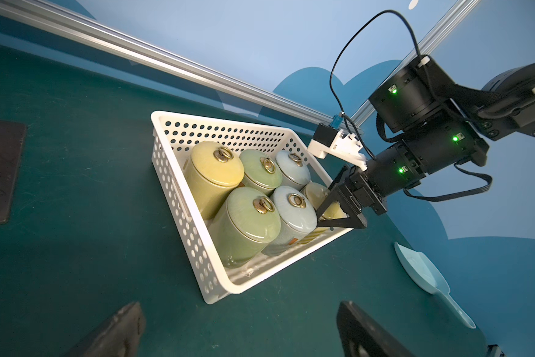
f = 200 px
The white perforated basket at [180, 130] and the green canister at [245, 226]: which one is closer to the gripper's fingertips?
the green canister

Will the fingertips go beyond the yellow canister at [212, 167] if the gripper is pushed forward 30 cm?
yes

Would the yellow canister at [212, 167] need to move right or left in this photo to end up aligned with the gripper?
right

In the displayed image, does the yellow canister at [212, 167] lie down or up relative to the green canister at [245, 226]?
up

